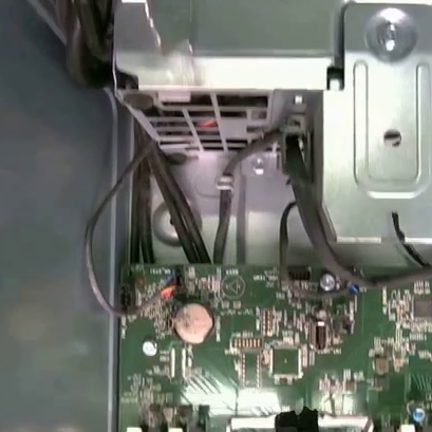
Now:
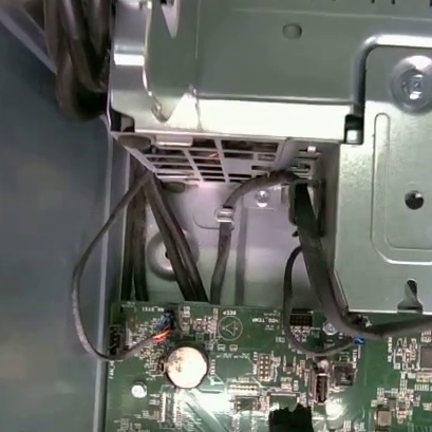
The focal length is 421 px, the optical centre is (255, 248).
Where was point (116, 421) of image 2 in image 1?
[129, 378]
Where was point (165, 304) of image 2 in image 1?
[171, 266]
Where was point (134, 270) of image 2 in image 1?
[141, 238]
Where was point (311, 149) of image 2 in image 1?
[298, 100]
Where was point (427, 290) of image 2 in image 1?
[408, 219]
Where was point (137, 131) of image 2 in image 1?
[141, 88]
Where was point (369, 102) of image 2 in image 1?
[347, 53]
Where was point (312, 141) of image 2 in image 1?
[297, 90]
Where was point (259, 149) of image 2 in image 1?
[251, 105]
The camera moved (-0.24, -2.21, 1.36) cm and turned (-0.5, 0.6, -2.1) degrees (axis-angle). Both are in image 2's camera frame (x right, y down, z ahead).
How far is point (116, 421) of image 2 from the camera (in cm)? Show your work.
In image 1: (129, 378)
Lens distortion: small
With the camera's turn undone = (129, 378) rotated by (0.5, -0.6, 2.1) degrees = (120, 370)
Disparity in y = 370 - 421 = -51 px
Pixels from centre = 370 - 248 = 122 px
Depth = (focal length * move down - pixels from centre * move ahead) / disparity = (421 * (-2.21) - 122 * 1.36) / (-51) = (-930.41 - 165.92) / (-51) = -1096.33 / (-51) = 21.5 cm
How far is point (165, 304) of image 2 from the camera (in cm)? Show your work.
In image 1: (171, 266)
Lens distortion: small
With the camera's turn undone = (171, 266) rotated by (0.5, -0.6, 2.1) degrees = (166, 259)
Disparity in y = 259 - 304 = -45 px
Pixels from centre = 259 - 248 = 11 px
Depth = (focal length * move down - pixels from centre * move ahead) / disparity = (421 * (-2.21) - 11 * 1.36) / (-45) = (-930.41 - 14.96) / (-45) = -945.37 / (-45) = 21.0 cm
